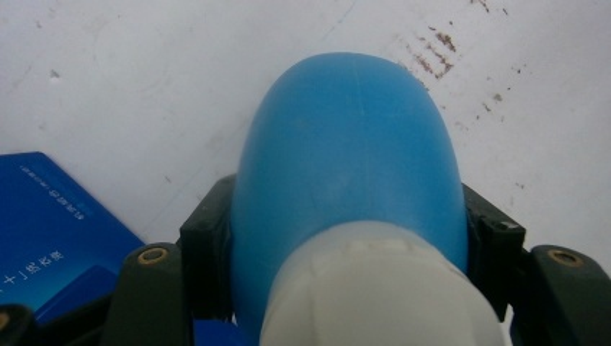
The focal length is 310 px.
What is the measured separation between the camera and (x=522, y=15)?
213 mm

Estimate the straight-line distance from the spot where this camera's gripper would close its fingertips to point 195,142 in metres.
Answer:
0.14

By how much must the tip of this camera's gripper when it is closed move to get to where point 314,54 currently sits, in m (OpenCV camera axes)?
(-0.003, -0.089, 0.099)

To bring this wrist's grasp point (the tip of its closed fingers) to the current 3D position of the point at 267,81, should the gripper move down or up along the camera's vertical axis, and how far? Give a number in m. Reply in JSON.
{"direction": "up", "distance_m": 0.071}

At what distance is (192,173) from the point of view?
0.22 meters

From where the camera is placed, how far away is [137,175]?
222mm

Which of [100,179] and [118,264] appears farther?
[100,179]

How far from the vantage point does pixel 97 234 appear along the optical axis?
0.654ft

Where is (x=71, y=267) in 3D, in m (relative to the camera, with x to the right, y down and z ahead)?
(-0.126, 0.051, 0.167)

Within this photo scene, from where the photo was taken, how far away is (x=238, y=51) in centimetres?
21.2

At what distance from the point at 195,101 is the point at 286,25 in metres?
0.08

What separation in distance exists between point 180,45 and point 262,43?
0.06 m

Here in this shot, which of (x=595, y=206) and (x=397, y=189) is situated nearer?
(x=397, y=189)

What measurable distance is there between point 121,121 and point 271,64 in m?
0.11

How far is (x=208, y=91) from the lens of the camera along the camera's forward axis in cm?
21.5

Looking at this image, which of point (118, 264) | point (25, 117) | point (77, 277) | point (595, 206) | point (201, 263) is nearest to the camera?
point (201, 263)

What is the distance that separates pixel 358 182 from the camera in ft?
0.25

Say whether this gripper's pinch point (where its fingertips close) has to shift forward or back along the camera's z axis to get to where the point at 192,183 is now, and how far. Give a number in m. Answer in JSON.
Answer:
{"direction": "forward", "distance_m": 0.111}

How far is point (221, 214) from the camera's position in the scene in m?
0.08

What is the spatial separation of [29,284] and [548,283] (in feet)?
0.65

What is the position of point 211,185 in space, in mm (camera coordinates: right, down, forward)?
(-68, 9, 225)

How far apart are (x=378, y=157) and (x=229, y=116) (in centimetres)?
15.9

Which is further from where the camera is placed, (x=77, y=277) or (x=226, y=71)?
(x=226, y=71)

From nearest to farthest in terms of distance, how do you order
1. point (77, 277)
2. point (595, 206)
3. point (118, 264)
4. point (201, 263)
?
point (201, 263)
point (77, 277)
point (118, 264)
point (595, 206)

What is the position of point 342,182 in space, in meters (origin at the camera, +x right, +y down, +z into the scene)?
(0.009, 0.002, 0.076)

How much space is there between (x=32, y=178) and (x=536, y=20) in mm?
346

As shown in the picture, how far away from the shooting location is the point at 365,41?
213mm
